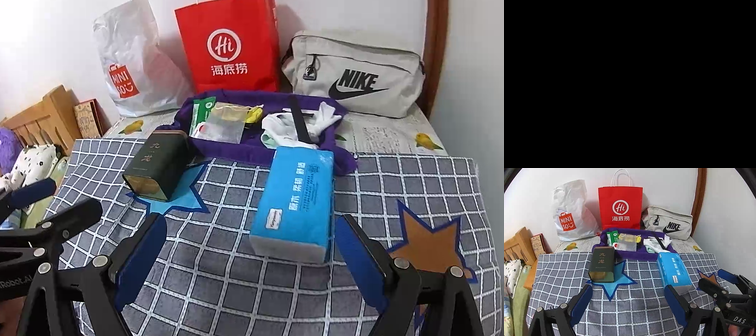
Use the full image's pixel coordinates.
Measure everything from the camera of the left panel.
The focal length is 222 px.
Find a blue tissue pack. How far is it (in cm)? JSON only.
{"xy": [295, 201], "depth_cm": 25.4}
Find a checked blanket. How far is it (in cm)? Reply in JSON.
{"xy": [232, 298], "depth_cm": 22.5}
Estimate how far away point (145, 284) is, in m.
0.239
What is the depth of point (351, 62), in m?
0.433
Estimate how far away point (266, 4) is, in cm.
40.7
